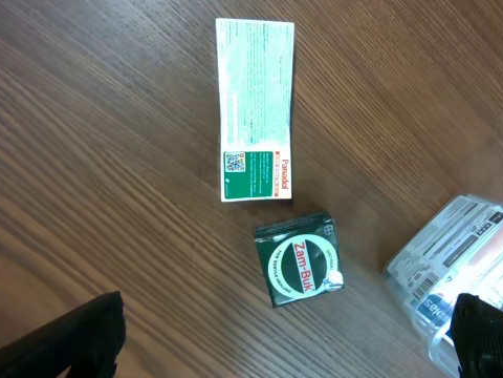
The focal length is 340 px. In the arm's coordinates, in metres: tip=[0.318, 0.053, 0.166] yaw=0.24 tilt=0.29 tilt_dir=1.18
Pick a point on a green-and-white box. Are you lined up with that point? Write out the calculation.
Green-and-white box: pixel (255, 42)
Going straight down, the gripper lands at: (252, 189)
Error right in the picture ≈ 0.002 m
Error up in the picture ≈ 0.097 m
Picture right, in the arm's axes = (cos(yaw), sin(yaw)) = (cos(0.24), sin(0.24)) = (0.971, 0.238)
Picture up, in the arm's axes = (-sin(yaw), cos(yaw)) = (-0.238, 0.971)
Move = error right · picture right + error up · picture up = 0.002 · (0.971, 0.238) + 0.097 · (-0.238, 0.971) = (-0.021, 0.095) m
Target = tip + move = (0.318, 0.053) + (-0.021, 0.095) = (0.297, 0.148) m
Distance to move = √((-0.021)² + 0.095²) = 0.097 m
Lined up (within 0.02 m)? 0.097 ≥ 0.02, so no
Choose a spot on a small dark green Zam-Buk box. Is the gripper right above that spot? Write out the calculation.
Small dark green Zam-Buk box: pixel (297, 243)
Going straight down, the gripper lands at: (252, 189)
Error right in the picture ≈ 0.033 m
Error up in the picture ≈ -0.043 m
Picture right, in the arm's axes = (cos(yaw), sin(yaw)) = (cos(0.24), sin(0.24)) = (0.971, 0.238)
Picture up, in the arm's axes = (-sin(yaw), cos(yaw)) = (-0.238, 0.971)
Move = error right · picture right + error up · picture up = 0.033 · (0.971, 0.238) + (-0.043) · (-0.238, 0.971) = (0.042, -0.034) m
Target = tip + move = (0.318, 0.053) + (0.042, -0.034) = (0.360, 0.019) m
Distance to move = √(0.042² + (-0.034)²) = 0.054 m
Lined up (within 0.02 m)? 0.054 ≥ 0.02, so no
